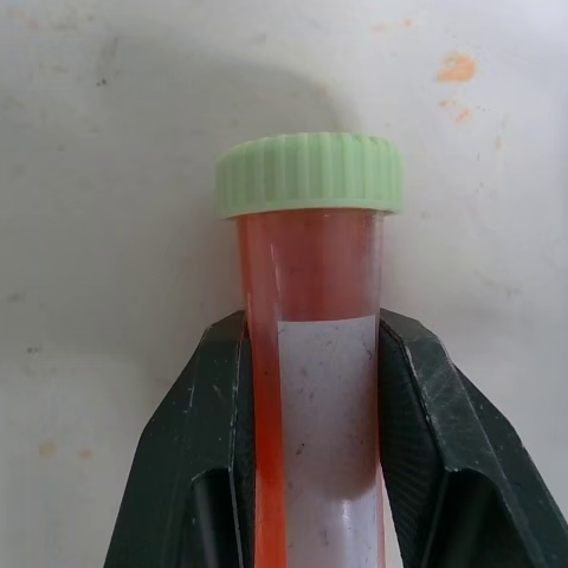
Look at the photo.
teleop here, will the light green cap fit between the pads at 0.03 m open? (Y/N) Answer: Y.
Along whichever side is longest, how long is the light green cap? No need to be exact. Answer: 0.03 m.
What depth would a depth sensor at the camera report for the light green cap? No need to be exact. Answer: 0.07 m.
